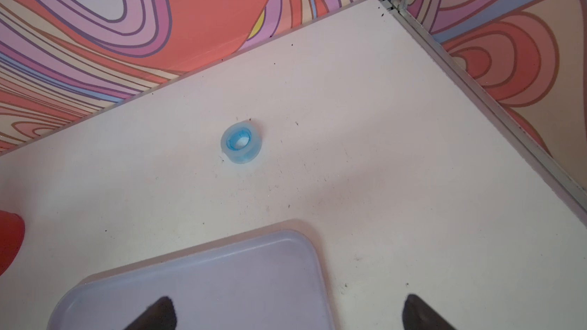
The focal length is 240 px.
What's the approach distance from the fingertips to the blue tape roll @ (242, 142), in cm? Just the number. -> 25.5
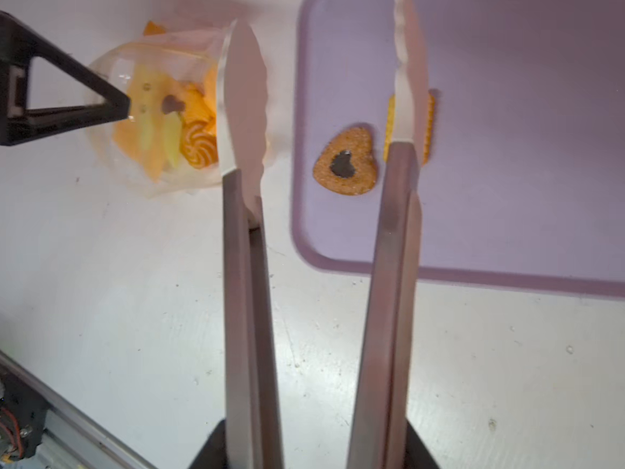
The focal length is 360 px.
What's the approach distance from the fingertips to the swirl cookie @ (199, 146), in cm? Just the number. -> 27.8
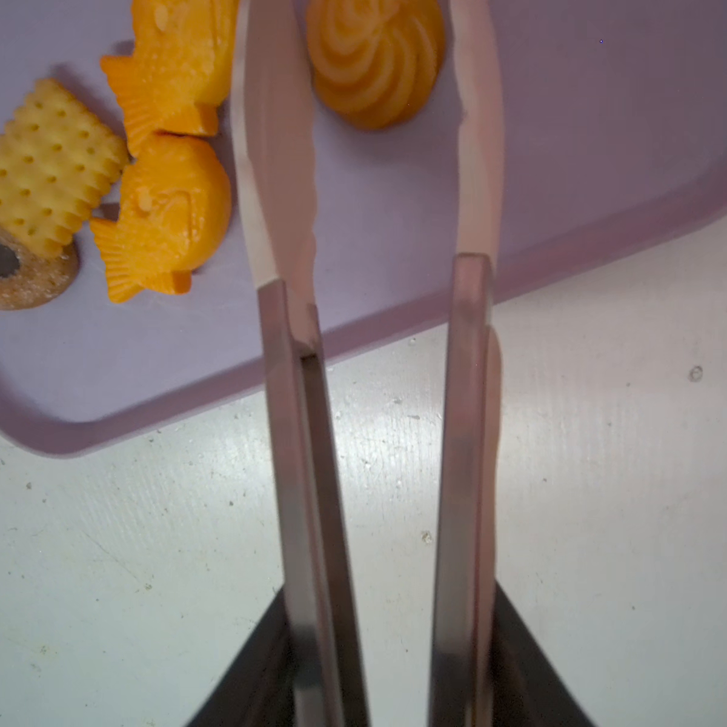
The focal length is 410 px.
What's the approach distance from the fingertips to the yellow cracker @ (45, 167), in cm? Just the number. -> 9.3
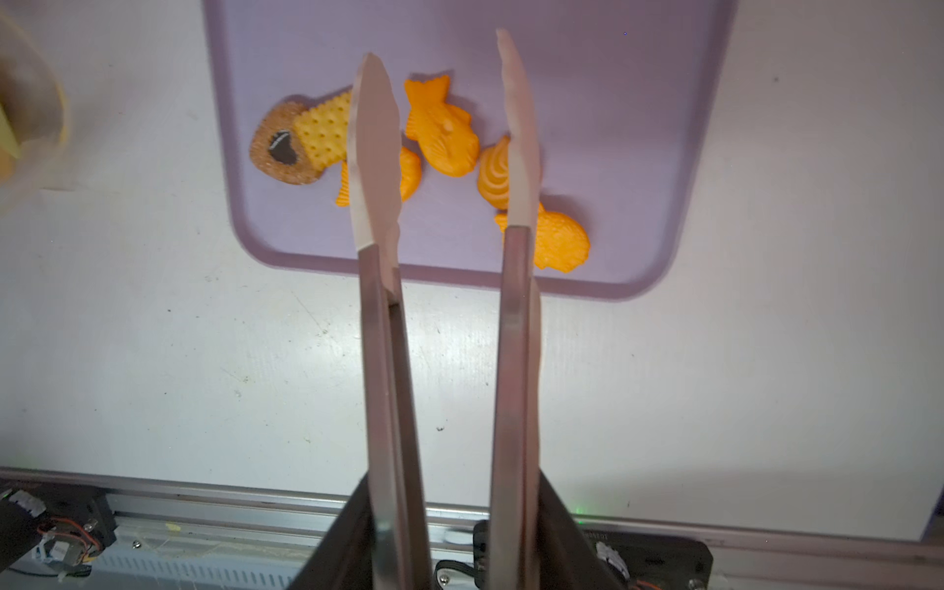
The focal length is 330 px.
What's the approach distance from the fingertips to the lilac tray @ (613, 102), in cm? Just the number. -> 17.4
